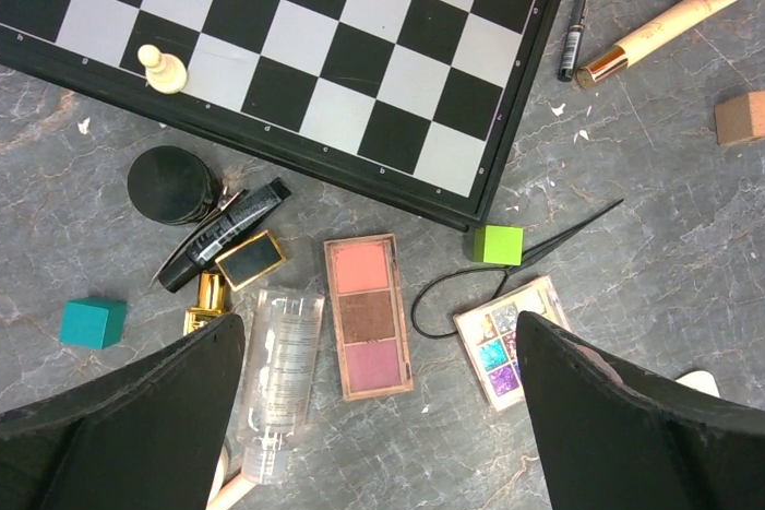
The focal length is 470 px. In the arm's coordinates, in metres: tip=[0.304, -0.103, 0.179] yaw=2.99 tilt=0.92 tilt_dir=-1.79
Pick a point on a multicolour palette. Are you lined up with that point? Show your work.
Multicolour palette: at (368, 310)
Where the gripper would land, going straight down: (358, 299)
Gap right in the image ~ 0.006 m
Gap up in the image ~ -0.007 m
Image right, in the arm's axes = (cos(yaw), sin(yaw)) = (cos(2.99), sin(2.99)) = (-0.989, 0.151)
Image up, in the arm's axes = (-sin(yaw), cos(yaw)) = (-0.151, -0.989)
Move = gap right * image right + gap up * image up = 0.006 * (-0.989, 0.151) + (-0.007) * (-0.151, -0.989) = (-0.005, 0.008) m
Goal = tip + move = (0.304, -0.103) + (-0.005, 0.008) = (0.299, -0.095) m
Length of the move = sqrt((-0.005)**2 + 0.008**2) = 0.009 m
Lined up (within 0.02 m)? 0.009 < 0.02, so yes
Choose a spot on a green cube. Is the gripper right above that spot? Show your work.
Green cube: at (95, 316)
Where the gripper would land, going straight down: (358, 299)
Gap right in the image ~ -0.157 m
Gap up in the image ~ -0.008 m
Image right, in the arm's axes = (cos(yaw), sin(yaw)) = (cos(2.99), sin(2.99)) = (-0.989, 0.151)
Image up, in the arm's axes = (-sin(yaw), cos(yaw)) = (-0.151, -0.989)
Move = gap right * image right + gap up * image up = -0.157 * (-0.989, 0.151) + (-0.008) * (-0.151, -0.989) = (0.156, -0.016) m
Goal = tip + move = (0.304, -0.103) + (0.156, -0.016) = (0.460, -0.119) m
Length of the move = sqrt(0.156**2 + (-0.016)**2) = 0.157 m
Lined up (within 0.02 m)? 0.157 >= 0.02, so no
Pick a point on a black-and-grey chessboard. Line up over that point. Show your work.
Black-and-grey chessboard: at (365, 90)
Where the gripper would land, going straight down: (358, 299)
Gap right in the image ~ 0.002 m
Gap up in the image ~ 0.125 m
Image right, in the arm's axes = (cos(yaw), sin(yaw)) = (cos(2.99), sin(2.99)) = (-0.989, 0.151)
Image up, in the arm's axes = (-sin(yaw), cos(yaw)) = (-0.151, -0.989)
Move = gap right * image right + gap up * image up = 0.002 * (-0.989, 0.151) + 0.125 * (-0.151, -0.989) = (-0.021, -0.123) m
Goal = tip + move = (0.304, -0.103) + (-0.021, -0.123) = (0.283, -0.226) m
Length of the move = sqrt((-0.021)**2 + (-0.123)**2) = 0.125 m
Lined up before moving (within 0.02 m)? 0.125 >= 0.02, so no
